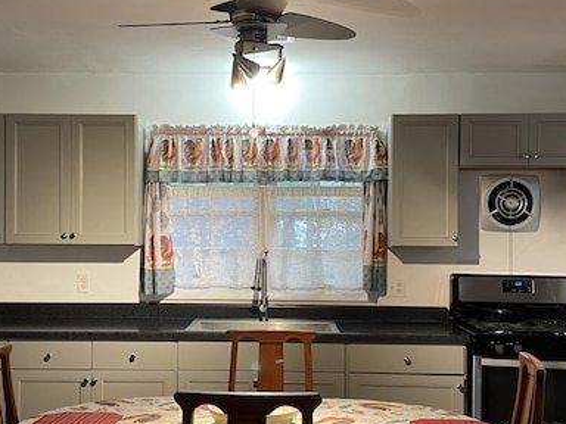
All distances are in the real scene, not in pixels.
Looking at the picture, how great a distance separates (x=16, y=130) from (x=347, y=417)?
270 centimetres

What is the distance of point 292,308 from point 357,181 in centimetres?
85

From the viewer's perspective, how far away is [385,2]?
340cm

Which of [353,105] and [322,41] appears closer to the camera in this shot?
[322,41]

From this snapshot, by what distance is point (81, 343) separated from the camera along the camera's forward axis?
4.36 m

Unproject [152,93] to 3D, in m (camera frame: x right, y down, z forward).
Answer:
(-0.79, -0.72, 4.94)

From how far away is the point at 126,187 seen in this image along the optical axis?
4.63 meters

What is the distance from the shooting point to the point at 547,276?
16.0ft

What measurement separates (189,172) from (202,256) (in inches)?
20.4

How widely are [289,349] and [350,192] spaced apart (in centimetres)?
110

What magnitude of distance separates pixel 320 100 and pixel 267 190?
2.07ft

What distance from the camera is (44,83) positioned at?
16.1 ft

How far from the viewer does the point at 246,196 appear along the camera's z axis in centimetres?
497

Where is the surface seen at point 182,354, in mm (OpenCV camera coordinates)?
(-540, 760, 4346)

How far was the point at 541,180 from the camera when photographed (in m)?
4.94

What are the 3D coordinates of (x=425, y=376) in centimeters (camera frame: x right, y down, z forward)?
(75, 87, 435)

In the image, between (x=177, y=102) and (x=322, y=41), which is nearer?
(x=322, y=41)

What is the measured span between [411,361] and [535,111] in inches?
67.2

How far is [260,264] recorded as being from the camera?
487 centimetres

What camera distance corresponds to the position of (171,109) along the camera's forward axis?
16.2 ft
